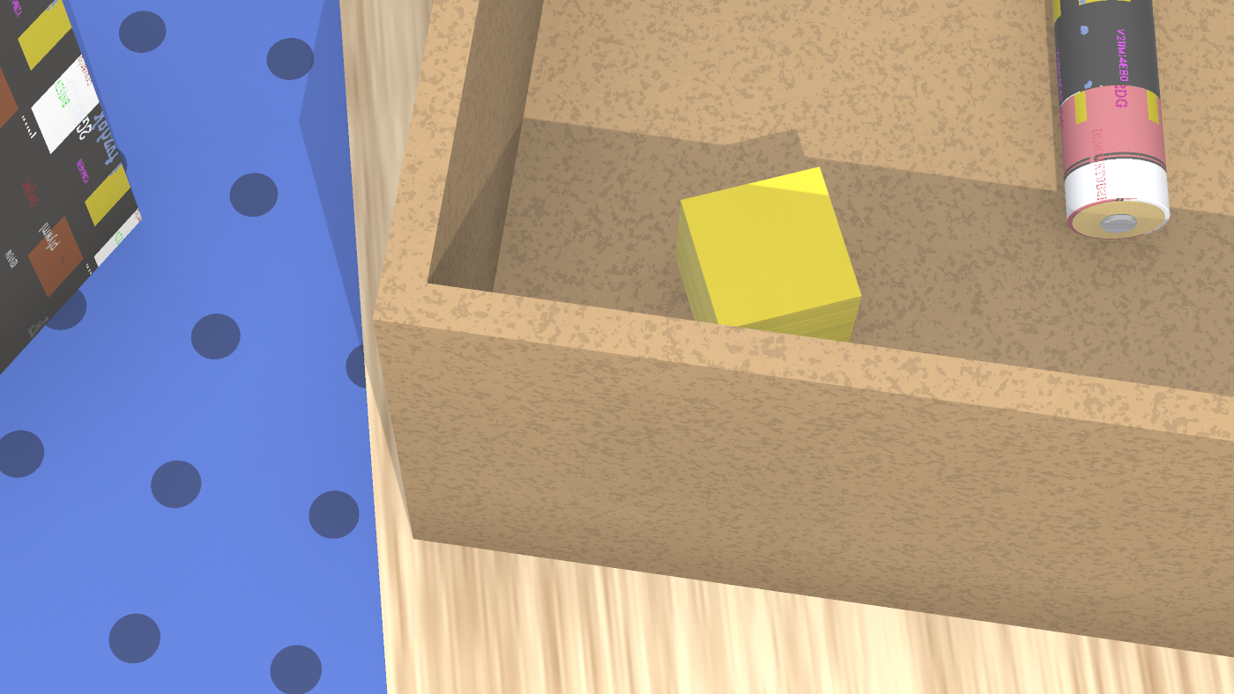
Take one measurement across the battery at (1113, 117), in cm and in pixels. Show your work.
Real size ≈ 2.0 cm
Opposite edges: (1061, 121), (1161, 114)
Size in pixels = sqrt((1161 - 1061)^2 + (121 - 114)^2) = 100 px
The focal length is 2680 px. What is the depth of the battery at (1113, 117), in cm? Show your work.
Depth = focal length * real size / size in pixels = 2680 * 2.0 / 100 = 53.6 cm
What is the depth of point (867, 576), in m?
0.52
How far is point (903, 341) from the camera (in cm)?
55.4
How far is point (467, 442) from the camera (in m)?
0.48
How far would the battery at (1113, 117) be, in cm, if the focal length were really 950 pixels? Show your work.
Depth = focal length * real size / size in pixels = 950 * 2.0 / 100 = 19.0 cm
